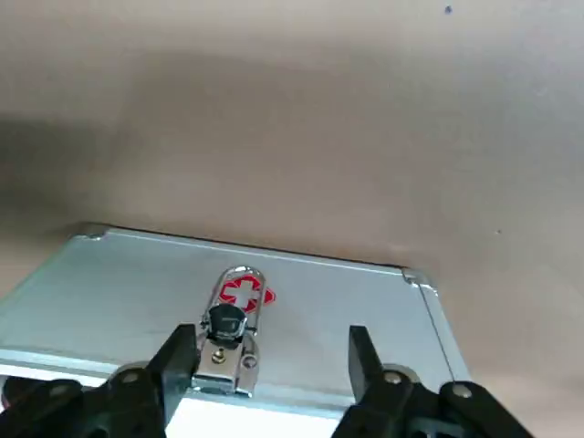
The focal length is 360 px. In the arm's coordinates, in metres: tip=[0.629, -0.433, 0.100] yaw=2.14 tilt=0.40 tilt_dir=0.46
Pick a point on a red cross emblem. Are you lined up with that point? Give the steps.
Red cross emblem: pixel (240, 291)
Spot straight below the gripper: (290, 226)
Gap right in the picture ≈ -0.024 m
Gap up in the picture ≈ -0.010 m
Picture right, in the arm's axes = (cos(yaw), sin(yaw)) = (cos(2.14), sin(2.14)) = (-0.539, 0.842)
Picture up, in the arm's axes = (-sin(yaw), cos(yaw)) = (-0.842, -0.539)
Move = gap right × picture right + gap up × picture up = -0.024 × (-0.539, 0.842) + (-0.010) × (-0.842, -0.539) = (0.021, -0.015) m
New position = tip + move = (0.629, -0.433) + (0.021, -0.015) = (0.650, -0.448) m
Length of the move = √(0.021² + (-0.015)²) = 0.026 m
Lined up (within 0.02 m)? 0.026 ≥ 0.02, so no
